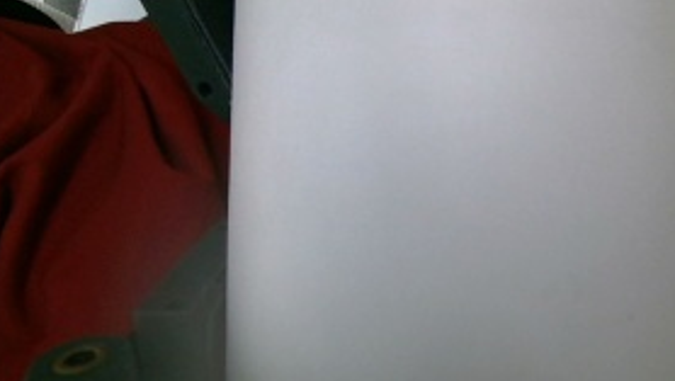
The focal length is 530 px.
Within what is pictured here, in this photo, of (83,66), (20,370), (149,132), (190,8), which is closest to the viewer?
(190,8)

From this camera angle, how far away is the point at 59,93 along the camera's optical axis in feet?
1.032

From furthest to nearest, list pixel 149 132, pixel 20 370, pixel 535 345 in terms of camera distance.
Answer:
pixel 149 132, pixel 20 370, pixel 535 345

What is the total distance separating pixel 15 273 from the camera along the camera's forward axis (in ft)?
0.870

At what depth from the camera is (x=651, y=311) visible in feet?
0.174

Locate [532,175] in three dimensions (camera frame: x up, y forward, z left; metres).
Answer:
(0.002, 0.053, -0.020)

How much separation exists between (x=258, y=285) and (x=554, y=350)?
0.034 meters

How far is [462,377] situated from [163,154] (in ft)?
0.850

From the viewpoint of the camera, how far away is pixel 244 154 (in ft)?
0.228

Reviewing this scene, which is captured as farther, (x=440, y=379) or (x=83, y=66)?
(x=83, y=66)

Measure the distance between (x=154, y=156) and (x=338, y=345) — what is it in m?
0.248

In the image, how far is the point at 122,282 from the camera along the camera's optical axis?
0.265 meters

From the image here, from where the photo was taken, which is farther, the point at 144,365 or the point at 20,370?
the point at 20,370

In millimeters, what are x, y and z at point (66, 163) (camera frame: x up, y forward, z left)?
(13, 284, 135)

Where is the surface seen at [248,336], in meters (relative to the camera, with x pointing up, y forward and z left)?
(-0.017, 0.063, 0.010)

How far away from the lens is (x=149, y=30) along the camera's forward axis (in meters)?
0.357

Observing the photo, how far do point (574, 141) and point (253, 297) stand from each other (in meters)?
0.040

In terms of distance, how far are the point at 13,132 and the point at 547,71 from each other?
0.297 m

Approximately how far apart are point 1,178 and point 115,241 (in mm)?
59

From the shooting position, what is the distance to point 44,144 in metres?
0.280

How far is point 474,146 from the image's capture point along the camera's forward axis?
0.054 m

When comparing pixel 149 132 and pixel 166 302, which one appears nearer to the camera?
pixel 166 302

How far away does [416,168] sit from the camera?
0.055 m
